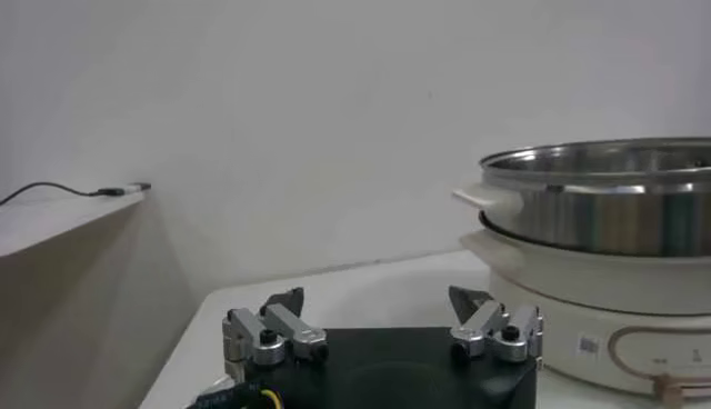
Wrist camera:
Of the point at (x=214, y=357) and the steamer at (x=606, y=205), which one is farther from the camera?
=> The point at (x=214, y=357).
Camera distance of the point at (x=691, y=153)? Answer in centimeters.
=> Around 46.1 cm.
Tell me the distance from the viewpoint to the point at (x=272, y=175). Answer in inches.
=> Around 27.4 in.
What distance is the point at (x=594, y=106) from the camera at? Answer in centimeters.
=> Around 74.8 cm.
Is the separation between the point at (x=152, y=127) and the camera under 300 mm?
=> Nope.
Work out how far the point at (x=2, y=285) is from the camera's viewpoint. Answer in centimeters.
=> Around 67.4 cm.
